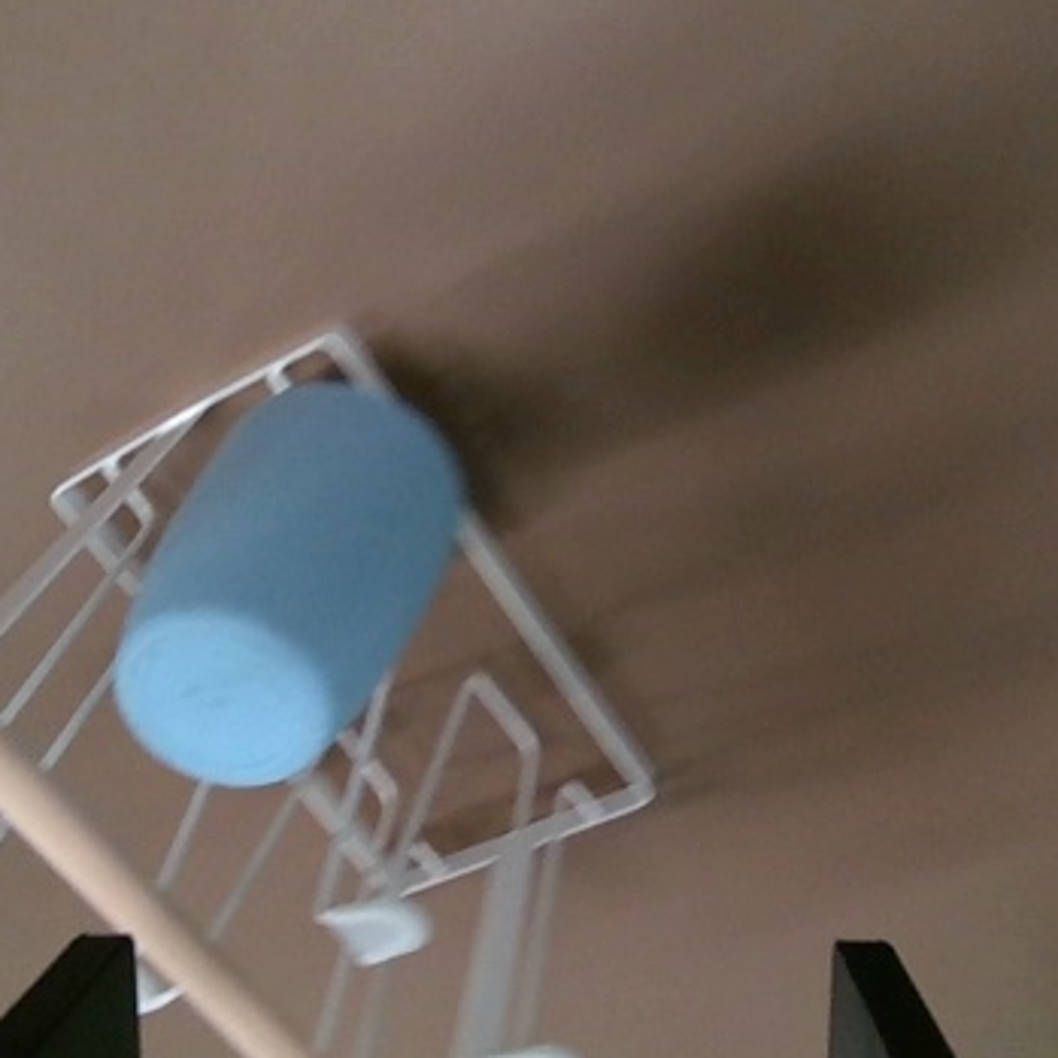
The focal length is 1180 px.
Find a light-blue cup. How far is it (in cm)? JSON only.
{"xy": [292, 586], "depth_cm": 28.5}
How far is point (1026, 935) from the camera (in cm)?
49.9
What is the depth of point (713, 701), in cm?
45.2
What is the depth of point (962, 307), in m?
0.36
